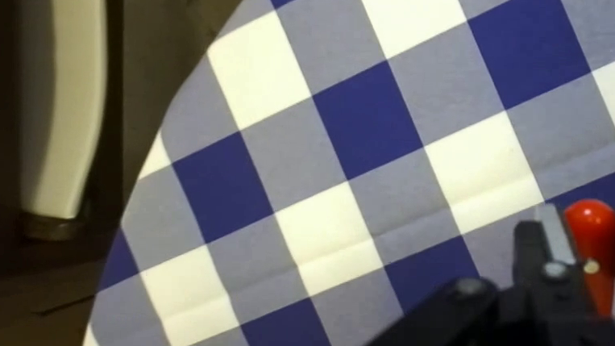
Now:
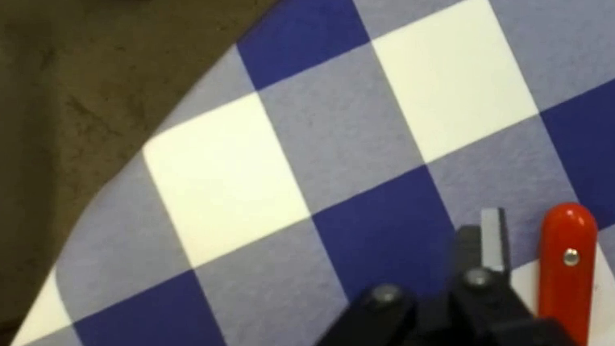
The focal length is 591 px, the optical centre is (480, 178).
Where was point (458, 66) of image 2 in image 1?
out of view
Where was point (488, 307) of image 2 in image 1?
on the gripper
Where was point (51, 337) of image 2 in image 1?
[160, 174]
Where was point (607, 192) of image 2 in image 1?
[516, 80]
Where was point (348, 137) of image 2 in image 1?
[335, 42]
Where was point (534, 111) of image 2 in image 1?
[463, 20]
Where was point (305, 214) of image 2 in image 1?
[308, 96]
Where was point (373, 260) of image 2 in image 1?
[352, 129]
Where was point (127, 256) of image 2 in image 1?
[201, 123]
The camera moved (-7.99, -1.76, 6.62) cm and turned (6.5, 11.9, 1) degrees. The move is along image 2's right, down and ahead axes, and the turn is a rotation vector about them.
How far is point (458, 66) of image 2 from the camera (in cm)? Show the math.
Match in image 1: out of view, so can't triangulate
Depth by eye ≈ 19.3 cm
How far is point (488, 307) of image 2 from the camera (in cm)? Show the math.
Match in image 1: it moves with the camera, so can't triangulate
Depth by eye ≈ 11.7 cm
